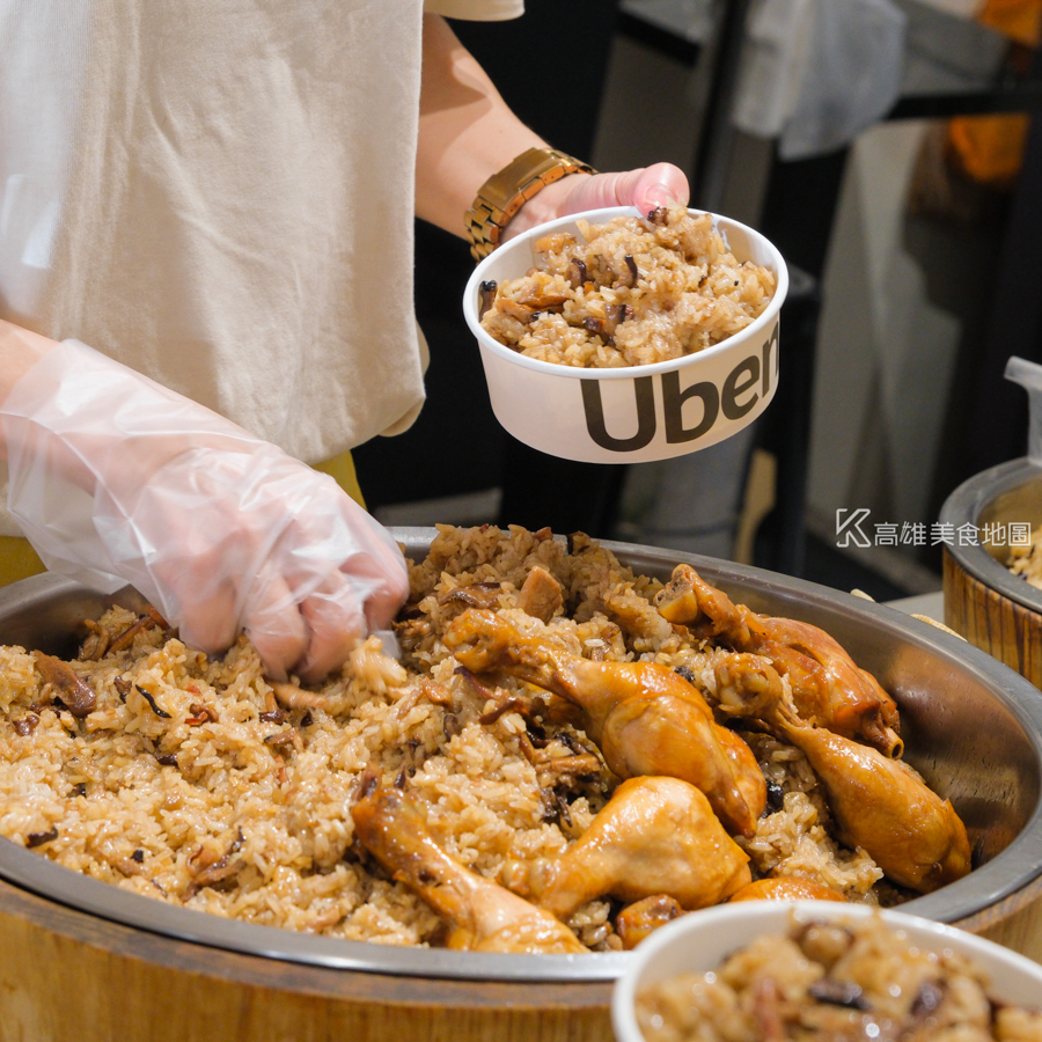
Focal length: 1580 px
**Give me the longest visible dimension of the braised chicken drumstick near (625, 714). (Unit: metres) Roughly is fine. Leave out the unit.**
0.14

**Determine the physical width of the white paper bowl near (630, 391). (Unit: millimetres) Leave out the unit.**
123

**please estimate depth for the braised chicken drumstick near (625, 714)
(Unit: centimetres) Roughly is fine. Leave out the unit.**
61

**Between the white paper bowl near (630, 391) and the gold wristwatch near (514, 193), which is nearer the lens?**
white paper bowl

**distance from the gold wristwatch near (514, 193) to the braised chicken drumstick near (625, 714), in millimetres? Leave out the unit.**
337

